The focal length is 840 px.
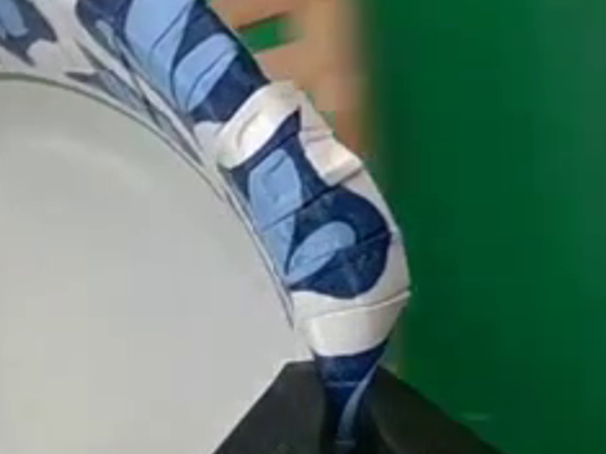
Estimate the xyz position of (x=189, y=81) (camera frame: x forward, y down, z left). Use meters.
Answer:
(0.105, -0.018, 0.014)

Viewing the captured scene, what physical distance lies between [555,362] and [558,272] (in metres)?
0.043

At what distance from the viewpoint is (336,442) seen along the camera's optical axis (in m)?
0.090

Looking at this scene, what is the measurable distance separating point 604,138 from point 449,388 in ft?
0.473

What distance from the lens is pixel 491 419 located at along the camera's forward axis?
41.5 cm

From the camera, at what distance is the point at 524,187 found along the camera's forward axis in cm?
42.4

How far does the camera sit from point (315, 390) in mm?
94

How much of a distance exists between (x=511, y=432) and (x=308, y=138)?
0.343 m

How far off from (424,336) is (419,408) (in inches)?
13.89

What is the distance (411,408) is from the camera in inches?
3.54

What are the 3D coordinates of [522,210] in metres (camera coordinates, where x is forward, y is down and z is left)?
(0.422, -0.008, -0.108)

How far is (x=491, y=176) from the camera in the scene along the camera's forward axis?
0.433m

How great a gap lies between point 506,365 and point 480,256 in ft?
0.182

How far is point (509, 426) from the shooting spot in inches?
16.14

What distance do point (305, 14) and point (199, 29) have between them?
195 millimetres

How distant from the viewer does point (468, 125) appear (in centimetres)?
44.4

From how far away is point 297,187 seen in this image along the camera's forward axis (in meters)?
0.099

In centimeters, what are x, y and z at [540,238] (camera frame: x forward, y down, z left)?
(41.5, 0.6, -11.5)
